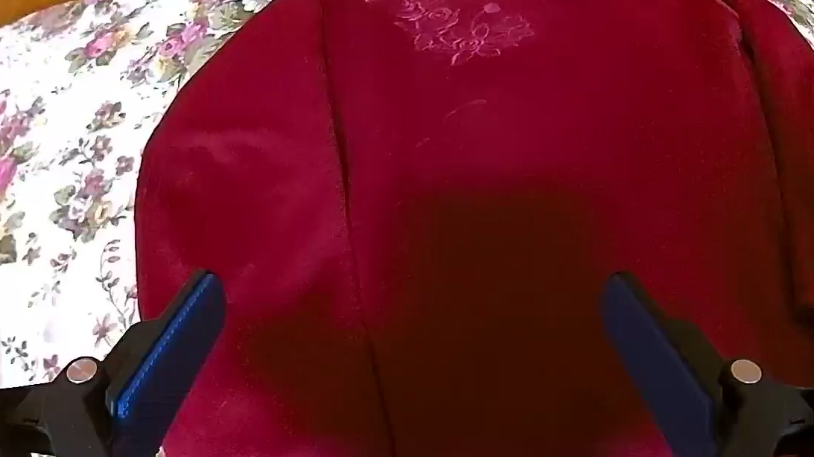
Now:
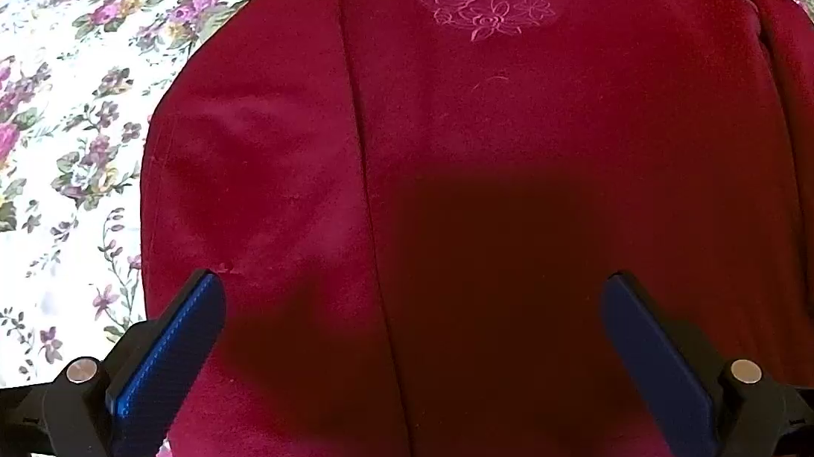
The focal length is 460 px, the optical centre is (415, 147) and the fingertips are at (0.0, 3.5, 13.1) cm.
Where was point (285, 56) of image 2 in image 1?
[269, 89]
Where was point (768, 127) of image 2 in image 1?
[749, 135]
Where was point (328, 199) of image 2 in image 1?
[311, 229]
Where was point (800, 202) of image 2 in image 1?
[784, 207]
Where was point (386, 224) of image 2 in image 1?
[368, 251]
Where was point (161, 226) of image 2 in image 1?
[155, 257]
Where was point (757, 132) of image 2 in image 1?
[737, 141]
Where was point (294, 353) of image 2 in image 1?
[283, 377]
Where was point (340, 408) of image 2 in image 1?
[327, 429]
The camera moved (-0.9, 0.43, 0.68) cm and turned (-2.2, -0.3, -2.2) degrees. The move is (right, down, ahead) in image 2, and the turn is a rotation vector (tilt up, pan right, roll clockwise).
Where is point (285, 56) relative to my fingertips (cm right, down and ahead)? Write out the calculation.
Same point in image 1: (269, 89)
Lens distortion: too large to triangulate
Depth ~ 26.8 cm
Right of the camera ~ -7.9 cm
Down from the camera ~ -5.5 cm
From the fingertips = (right, down, depth) - fingertips = (-7.9, -5.5, 26.8) - (0.0, 3.5, 13.1) = (-7.9, -9.0, 13.7) cm
Between the fingers? no
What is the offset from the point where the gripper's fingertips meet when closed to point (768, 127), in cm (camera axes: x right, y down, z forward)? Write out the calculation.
Same point in image 1: (749, 135)
Lens distortion: too large to triangulate
Depth ~ 23.7 cm
Right of the camera ~ 23.2 cm
Down from the camera ~ -1.3 cm
From the fingertips = (right, down, depth) - fingertips = (23.2, -1.3, 23.7) - (0.0, 3.5, 13.1) = (23.2, -4.8, 10.6) cm
Between the fingers? no
